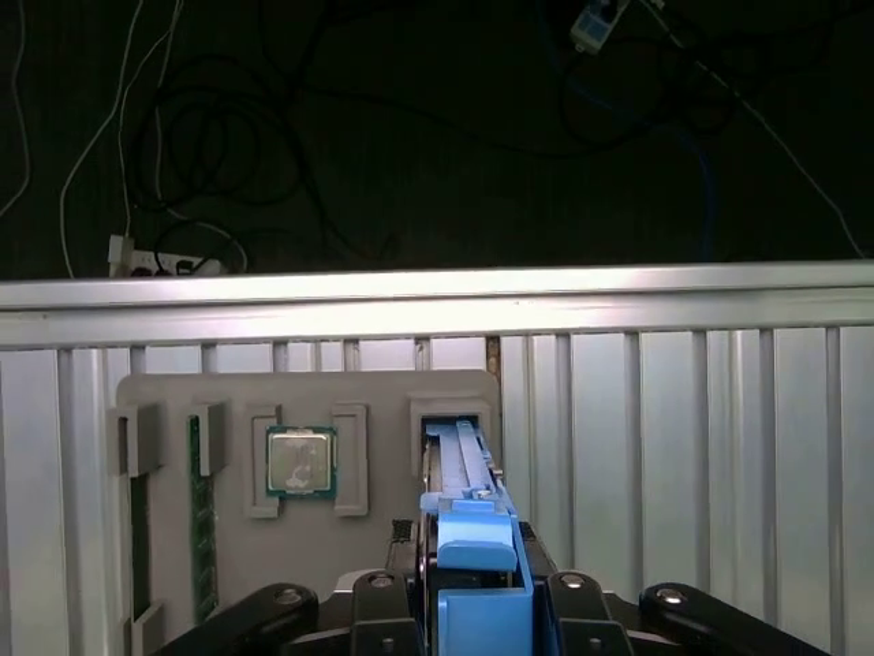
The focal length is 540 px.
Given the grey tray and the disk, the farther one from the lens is the grey tray.
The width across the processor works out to 1.4 in.
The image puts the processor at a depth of 11.1 in.
